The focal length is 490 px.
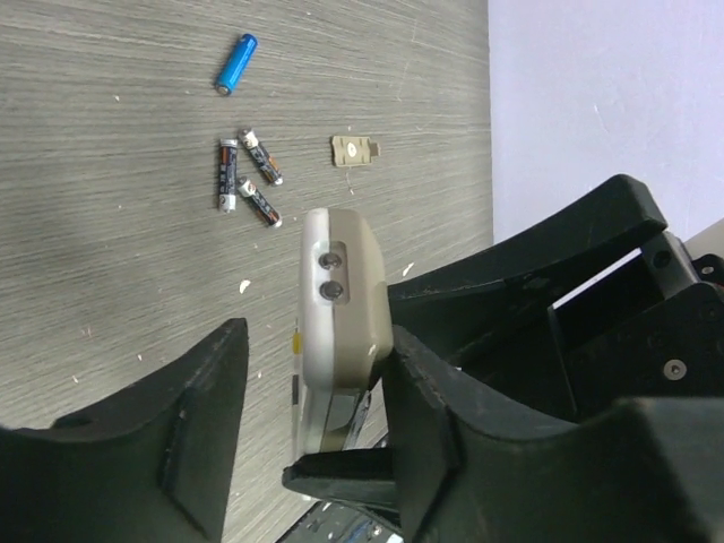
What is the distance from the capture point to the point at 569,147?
0.69 meters

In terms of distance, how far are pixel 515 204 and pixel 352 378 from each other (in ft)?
2.24

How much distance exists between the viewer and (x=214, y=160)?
0.932 ft

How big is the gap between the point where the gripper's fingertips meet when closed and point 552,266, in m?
0.08

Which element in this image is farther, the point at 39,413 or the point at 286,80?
the point at 286,80

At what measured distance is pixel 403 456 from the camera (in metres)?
0.11

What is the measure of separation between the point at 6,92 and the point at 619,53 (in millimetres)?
677

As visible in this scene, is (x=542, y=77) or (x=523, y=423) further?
(x=542, y=77)

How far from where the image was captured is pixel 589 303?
181 millimetres

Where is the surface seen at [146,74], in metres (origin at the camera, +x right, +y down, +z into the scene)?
(-0.111, -0.102, 0.243)

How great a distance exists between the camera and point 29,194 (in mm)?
197

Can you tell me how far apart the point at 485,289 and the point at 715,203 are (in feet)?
2.00

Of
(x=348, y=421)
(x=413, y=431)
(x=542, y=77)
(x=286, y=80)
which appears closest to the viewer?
(x=413, y=431)

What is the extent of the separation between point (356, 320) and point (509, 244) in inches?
3.30

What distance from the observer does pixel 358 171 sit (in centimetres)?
42.0

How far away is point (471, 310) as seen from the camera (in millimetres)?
175

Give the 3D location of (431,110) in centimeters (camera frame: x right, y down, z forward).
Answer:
(7.4, -17.5, 53.9)

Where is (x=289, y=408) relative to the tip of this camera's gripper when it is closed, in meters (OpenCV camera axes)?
(-0.038, 0.082, 0.207)

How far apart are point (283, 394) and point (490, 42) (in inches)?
23.22

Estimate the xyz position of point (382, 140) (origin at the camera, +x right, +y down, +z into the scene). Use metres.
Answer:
(0.018, -0.120, 0.453)

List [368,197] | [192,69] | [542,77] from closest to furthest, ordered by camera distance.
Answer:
[192,69] < [368,197] < [542,77]

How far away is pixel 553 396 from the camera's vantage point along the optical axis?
0.546 ft

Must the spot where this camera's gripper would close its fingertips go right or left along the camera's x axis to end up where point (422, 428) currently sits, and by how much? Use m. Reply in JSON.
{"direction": "right", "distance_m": 0.027}

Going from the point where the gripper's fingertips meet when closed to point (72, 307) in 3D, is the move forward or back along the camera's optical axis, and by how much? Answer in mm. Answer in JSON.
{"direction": "forward", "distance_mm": 67}

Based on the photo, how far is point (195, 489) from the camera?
8.7 cm

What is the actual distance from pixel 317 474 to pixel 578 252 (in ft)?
0.34
